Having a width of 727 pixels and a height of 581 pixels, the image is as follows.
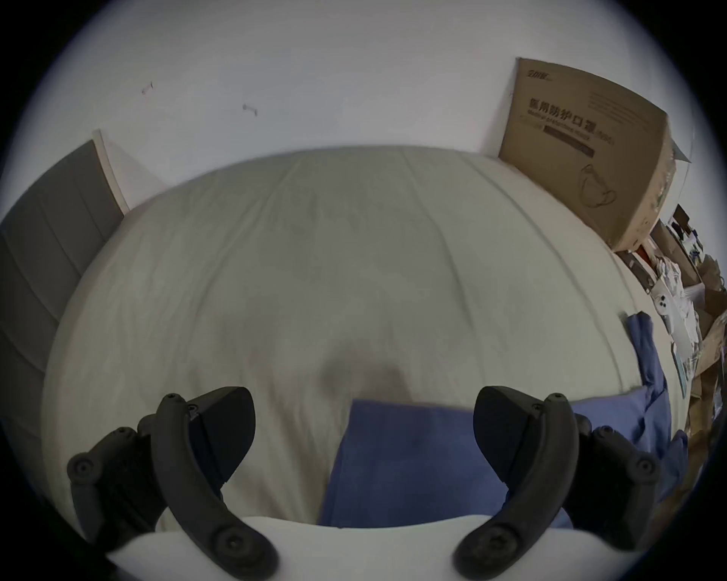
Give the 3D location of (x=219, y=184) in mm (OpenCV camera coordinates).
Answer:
(-354, -263, 408)

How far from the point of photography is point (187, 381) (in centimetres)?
13.3

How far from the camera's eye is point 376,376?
0.489 feet

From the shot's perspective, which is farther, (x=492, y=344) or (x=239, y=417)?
(x=492, y=344)

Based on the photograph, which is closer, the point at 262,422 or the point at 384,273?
the point at 262,422

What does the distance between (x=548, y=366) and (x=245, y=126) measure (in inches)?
32.58

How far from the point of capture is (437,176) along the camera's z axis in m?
0.41

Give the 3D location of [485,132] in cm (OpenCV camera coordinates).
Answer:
(47.6, -61.8, 60.0)

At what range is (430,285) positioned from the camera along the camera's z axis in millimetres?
206

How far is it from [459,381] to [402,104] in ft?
2.47

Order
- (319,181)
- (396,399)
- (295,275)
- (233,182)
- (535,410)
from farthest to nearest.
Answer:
(233,182), (319,181), (295,275), (396,399), (535,410)

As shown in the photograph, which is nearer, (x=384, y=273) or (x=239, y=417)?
(x=239, y=417)

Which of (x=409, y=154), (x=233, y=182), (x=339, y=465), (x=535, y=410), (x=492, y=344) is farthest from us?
(x=409, y=154)

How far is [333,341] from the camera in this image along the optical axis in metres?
0.17

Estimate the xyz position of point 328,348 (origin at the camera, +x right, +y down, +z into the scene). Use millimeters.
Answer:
(-28, 45, 162)

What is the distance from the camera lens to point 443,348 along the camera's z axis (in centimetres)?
16.4

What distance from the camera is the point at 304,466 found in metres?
0.10

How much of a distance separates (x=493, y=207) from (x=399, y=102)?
1.591 feet

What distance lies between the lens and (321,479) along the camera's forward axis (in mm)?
100

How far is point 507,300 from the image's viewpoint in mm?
196

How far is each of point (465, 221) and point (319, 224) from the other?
211 mm

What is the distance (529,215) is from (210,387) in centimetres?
55.2

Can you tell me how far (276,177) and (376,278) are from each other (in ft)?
1.17
